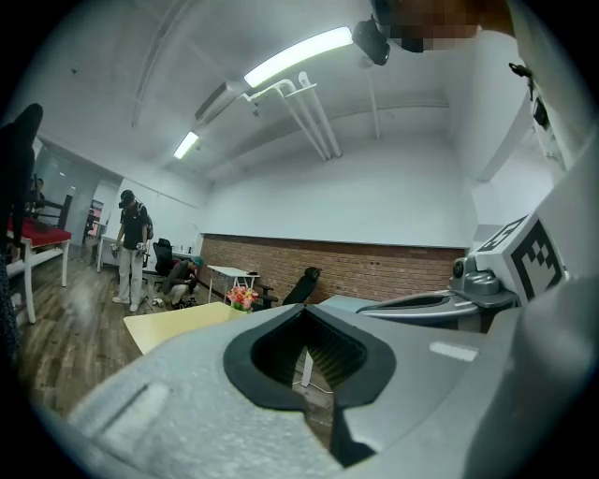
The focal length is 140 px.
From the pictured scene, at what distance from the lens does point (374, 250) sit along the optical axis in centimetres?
162.6

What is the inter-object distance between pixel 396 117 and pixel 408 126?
0.25m

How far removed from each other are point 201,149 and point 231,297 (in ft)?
12.22

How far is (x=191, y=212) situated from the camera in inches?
138.87

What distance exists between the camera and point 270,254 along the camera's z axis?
7.808ft

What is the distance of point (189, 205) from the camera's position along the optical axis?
3.45 m

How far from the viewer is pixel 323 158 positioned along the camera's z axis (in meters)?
2.07

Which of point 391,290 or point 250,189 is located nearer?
point 391,290

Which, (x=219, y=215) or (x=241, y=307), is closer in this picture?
(x=241, y=307)

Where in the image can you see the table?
[172,327]

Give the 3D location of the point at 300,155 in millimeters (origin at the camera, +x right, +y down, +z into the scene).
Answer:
(-23, -1480, 2410)

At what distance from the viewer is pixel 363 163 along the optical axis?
180.8cm

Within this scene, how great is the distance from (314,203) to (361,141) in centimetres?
127.7

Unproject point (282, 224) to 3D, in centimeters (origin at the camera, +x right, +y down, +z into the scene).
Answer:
(-32.1, -18.7, 225.0)

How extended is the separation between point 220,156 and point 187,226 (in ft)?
7.36

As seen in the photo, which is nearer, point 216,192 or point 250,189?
point 250,189

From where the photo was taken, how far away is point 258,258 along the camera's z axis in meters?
2.48

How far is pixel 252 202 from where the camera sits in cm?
275.4
